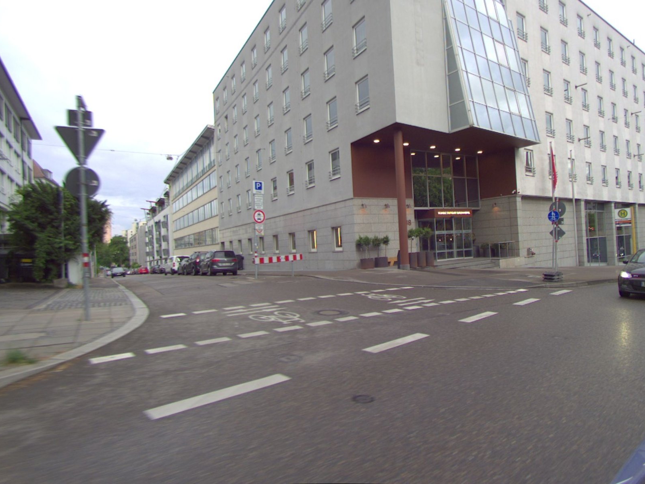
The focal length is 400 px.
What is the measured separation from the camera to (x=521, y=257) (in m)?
23.5

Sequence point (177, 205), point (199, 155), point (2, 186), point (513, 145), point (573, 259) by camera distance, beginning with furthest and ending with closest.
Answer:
point (177, 205), point (199, 155), point (2, 186), point (573, 259), point (513, 145)

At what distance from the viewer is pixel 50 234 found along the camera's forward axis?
60.3 ft

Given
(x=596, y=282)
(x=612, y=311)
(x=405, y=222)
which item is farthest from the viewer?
(x=405, y=222)

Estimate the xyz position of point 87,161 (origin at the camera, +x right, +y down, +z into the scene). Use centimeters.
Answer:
(-444, -147, 776)

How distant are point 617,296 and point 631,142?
3436 cm

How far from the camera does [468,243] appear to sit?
26.2 m

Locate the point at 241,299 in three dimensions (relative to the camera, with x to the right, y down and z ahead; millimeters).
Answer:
(-2173, 1487, 10936)

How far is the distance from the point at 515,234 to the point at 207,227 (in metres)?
37.7

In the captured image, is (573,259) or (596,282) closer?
(596,282)

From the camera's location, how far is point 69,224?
718 inches

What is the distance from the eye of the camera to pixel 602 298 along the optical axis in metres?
10.5

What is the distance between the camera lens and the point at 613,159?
33111 mm

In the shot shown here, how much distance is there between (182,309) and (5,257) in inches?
560

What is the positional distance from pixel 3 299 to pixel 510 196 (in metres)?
24.6

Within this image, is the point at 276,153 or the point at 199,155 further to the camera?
the point at 199,155

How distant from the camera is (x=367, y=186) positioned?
2147 centimetres

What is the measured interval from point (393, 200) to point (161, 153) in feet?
55.8

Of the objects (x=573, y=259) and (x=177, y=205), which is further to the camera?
(x=177, y=205)

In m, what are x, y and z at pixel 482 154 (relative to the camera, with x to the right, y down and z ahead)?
(10.42, -5.44, 25.49)

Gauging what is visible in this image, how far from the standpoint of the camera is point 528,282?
13.7 metres

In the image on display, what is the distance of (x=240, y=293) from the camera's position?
1222 cm

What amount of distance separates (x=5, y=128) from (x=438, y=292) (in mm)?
44262
